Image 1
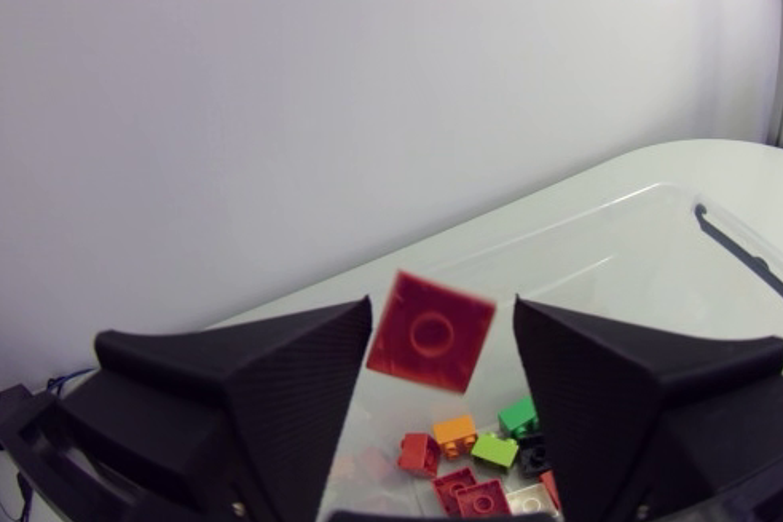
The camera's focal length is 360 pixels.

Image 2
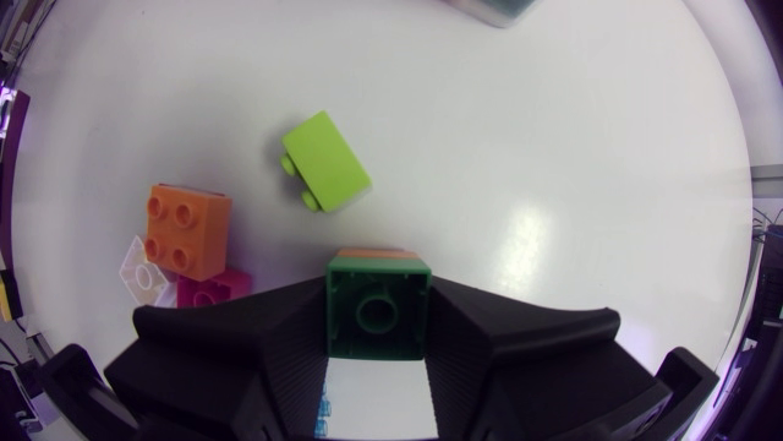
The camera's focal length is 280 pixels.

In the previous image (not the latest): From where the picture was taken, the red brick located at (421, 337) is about 99 mm away.
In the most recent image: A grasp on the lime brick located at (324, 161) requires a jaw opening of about 19 mm.
